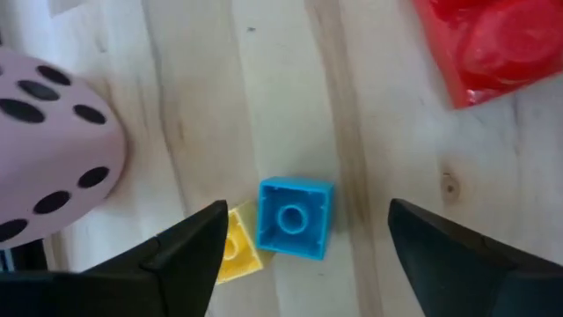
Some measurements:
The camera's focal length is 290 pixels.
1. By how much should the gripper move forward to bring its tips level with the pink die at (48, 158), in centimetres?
Counting only the direction the gripper points, the pink die at (48, 158) is ahead of the jaw tips by 2.4 cm.
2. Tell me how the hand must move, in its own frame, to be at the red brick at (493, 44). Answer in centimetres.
Using the gripper's own axes, the move from the fingertips to the red brick at (493, 44) is 6.1 cm to the right, 6.0 cm up and 0.7 cm forward.
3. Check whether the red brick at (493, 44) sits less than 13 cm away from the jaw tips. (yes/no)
Yes.
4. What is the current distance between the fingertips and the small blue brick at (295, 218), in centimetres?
The distance separating the small blue brick at (295, 218) from the fingertips is 2.1 cm.
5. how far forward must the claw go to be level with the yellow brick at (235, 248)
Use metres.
The approach-axis offset between the TCP and the yellow brick at (235, 248) is 0.018 m.
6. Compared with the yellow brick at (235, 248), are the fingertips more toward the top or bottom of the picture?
The fingertips are nearer the top of the picture than the yellow brick at (235, 248).
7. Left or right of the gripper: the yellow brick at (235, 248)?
To grasp the yellow brick at (235, 248), the jaws have to slide left.
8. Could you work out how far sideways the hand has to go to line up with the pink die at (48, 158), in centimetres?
Seen from the wrist camera, the pink die at (48, 158) is offset from the fingertips by 11.8 cm to the left.
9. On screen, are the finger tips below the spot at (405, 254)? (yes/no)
No.
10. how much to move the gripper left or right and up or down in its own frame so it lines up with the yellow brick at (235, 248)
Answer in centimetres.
To center the yellow brick at (235, 248) on the tool axis, the gripper moves 3.4 cm to the left and 3.1 cm down.
